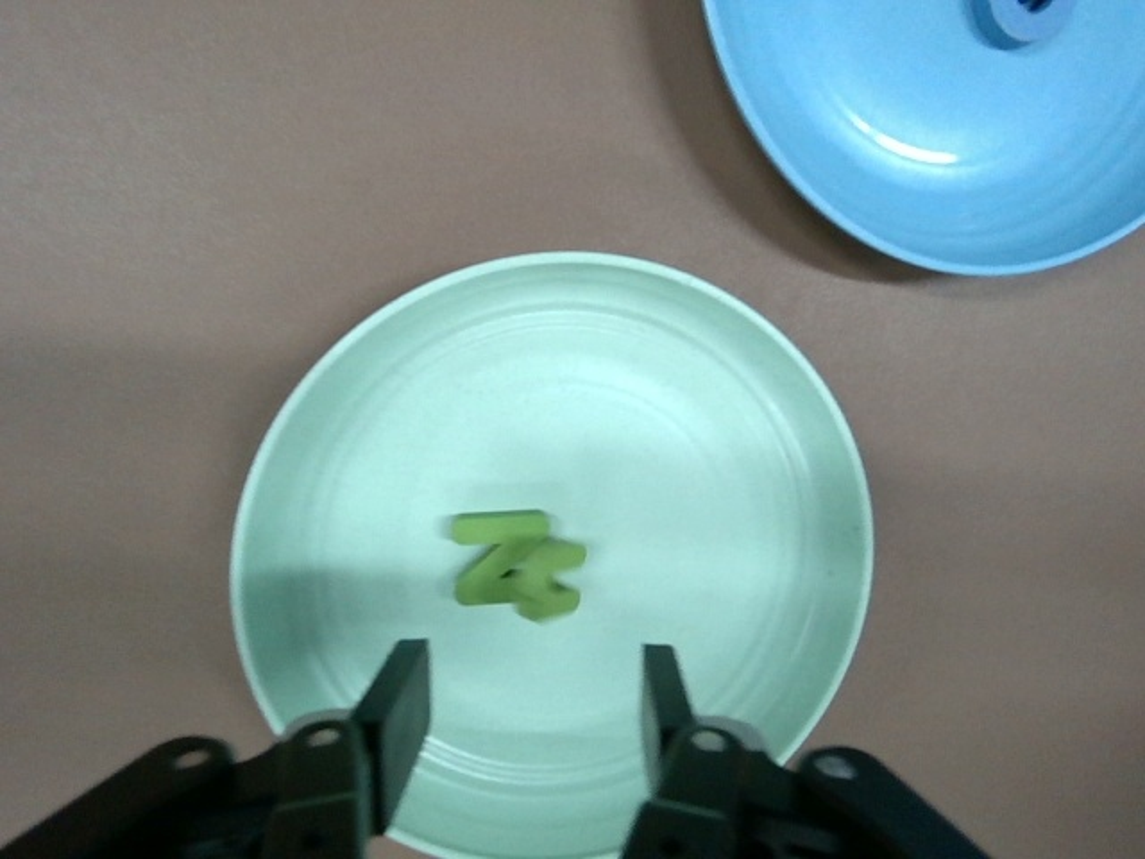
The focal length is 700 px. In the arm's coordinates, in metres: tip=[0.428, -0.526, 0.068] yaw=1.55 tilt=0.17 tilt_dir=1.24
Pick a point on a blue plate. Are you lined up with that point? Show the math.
Blue plate: at (968, 147)
Going straight down, the gripper lands at: (515, 600)
Error right in the picture ~ 0.156 m
Error up in the picture ~ 0.146 m
Picture right, in the arm's axes = (cos(yaw), sin(yaw)) = (cos(1.55), sin(1.55)) = (0.021, 1.000)
Picture up, in the arm's axes = (-sin(yaw), cos(yaw)) = (-1.000, 0.021)
Move = error right * picture right + error up * picture up = 0.156 * (0.021, 1.000) + 0.146 * (-1.000, 0.021) = (-0.143, 0.159) m
New position = tip + move = (0.428, -0.526) + (-0.143, 0.159) = (0.285, -0.367) m
Length of the move = sqrt((-0.143)**2 + 0.159**2) = 0.214 m
Lined up (within 0.02 m)? 0.214 >= 0.02, so no
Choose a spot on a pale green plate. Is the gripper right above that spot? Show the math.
Pale green plate: at (602, 392)
Going straight down, the gripper lands at: (515, 600)
Error right in the picture ~ 0.031 m
Error up in the picture ~ 0.068 m
Picture right, in the arm's axes = (cos(yaw), sin(yaw)) = (cos(1.55), sin(1.55)) = (0.021, 1.000)
Picture up, in the arm's axes = (-sin(yaw), cos(yaw)) = (-1.000, 0.021)
Move = error right * picture right + error up * picture up = 0.031 * (0.021, 1.000) + 0.068 * (-1.000, 0.021) = (-0.067, 0.032) m
New position = tip + move = (0.428, -0.526) + (-0.067, 0.032) = (0.361, -0.494) m
Length of the move = sqrt((-0.067)**2 + 0.032**2) = 0.074 m
Lined up (within 0.02 m)? 0.074 >= 0.02, so no
